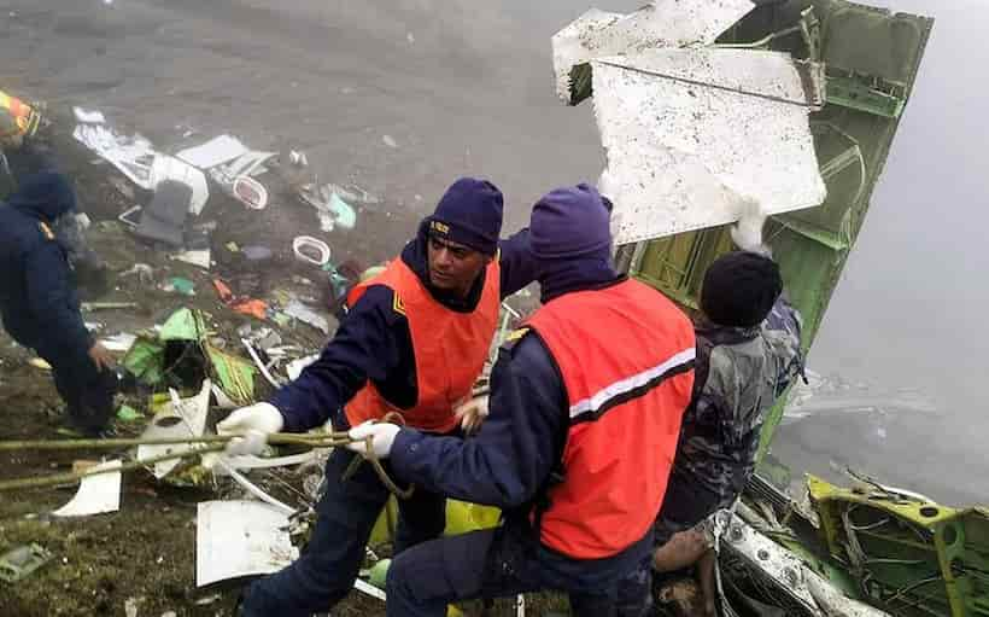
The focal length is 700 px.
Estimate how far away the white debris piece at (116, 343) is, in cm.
479.3
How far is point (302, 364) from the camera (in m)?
4.93
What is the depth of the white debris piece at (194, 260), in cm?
637.9
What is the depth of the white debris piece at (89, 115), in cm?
743.4
